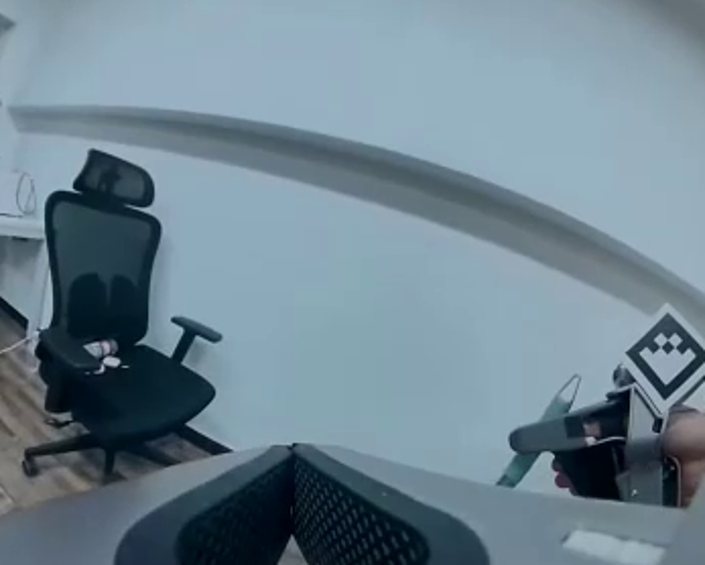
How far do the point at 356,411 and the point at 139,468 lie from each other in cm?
95.3

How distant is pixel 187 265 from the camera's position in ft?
4.138

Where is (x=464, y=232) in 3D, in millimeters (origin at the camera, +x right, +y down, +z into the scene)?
(426, -187, 1161)

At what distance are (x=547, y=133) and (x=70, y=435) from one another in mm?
2266

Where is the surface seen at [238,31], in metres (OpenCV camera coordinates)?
(-0.452, -1.121, 1.077)

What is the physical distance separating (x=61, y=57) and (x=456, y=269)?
2.600m

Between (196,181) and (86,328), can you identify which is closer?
(86,328)

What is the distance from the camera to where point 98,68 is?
113.9cm

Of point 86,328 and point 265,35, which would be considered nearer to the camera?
point 86,328

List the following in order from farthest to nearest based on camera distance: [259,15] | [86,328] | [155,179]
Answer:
1. [155,179]
2. [259,15]
3. [86,328]

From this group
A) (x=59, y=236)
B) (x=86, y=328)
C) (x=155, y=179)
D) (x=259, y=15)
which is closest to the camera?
(x=59, y=236)

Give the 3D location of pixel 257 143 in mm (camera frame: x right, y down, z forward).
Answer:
(-395, -608, 1218)

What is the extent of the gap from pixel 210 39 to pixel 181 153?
1.819ft

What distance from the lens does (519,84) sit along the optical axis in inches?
39.68

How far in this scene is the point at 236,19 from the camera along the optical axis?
1.076 meters

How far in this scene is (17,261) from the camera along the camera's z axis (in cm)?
134.4

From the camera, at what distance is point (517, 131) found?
101.5cm

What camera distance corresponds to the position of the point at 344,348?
1.211 metres

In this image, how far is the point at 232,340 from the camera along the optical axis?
49.34 inches

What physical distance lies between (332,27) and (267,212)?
0.819m

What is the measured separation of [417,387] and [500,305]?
0.447 meters

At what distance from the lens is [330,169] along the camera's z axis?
3.925 ft

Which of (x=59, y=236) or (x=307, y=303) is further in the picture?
(x=307, y=303)
